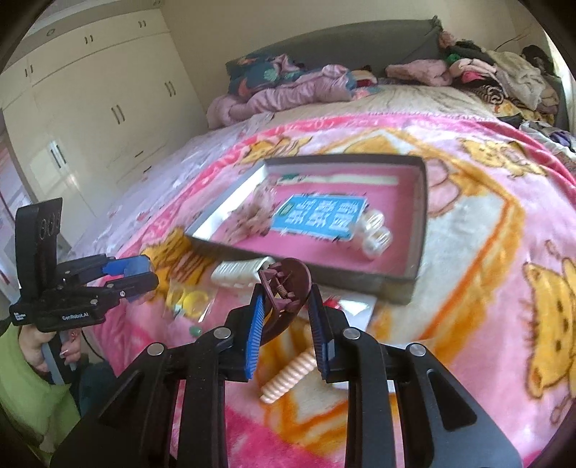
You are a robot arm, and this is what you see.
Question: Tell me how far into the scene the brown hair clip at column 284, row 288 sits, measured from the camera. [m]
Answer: approx. 0.125 meters

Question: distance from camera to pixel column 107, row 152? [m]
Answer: approx. 1.531 meters

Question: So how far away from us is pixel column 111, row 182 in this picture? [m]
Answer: approx. 1.642 meters

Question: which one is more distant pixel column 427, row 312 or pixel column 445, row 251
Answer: pixel column 445, row 251

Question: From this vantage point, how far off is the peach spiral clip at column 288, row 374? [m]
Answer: approx. 0.150 meters

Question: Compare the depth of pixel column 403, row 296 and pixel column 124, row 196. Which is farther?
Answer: pixel column 124, row 196

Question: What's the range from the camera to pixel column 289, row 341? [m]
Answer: approx. 0.184 meters

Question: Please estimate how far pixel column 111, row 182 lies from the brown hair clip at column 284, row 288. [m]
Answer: approx. 2.375 meters

